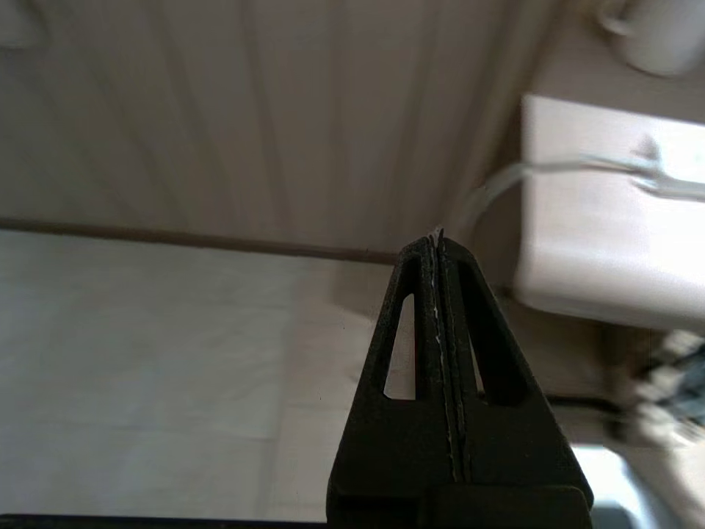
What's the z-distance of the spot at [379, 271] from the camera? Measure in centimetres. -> 116.3 cm
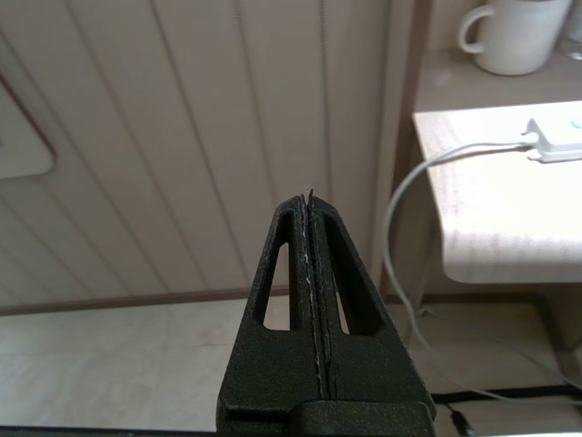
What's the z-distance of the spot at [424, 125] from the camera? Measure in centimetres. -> 46.9 cm
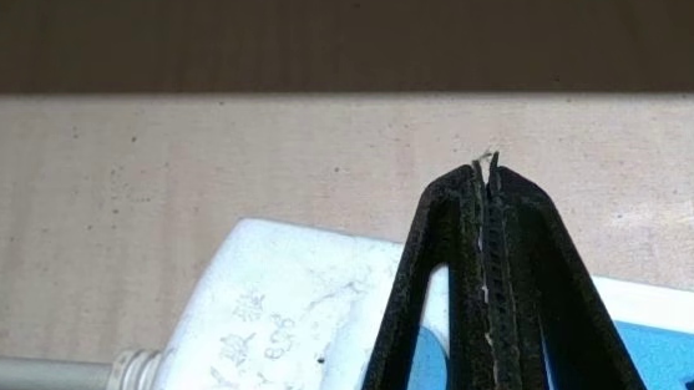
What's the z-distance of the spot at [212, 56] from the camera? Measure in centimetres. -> 23.4 cm
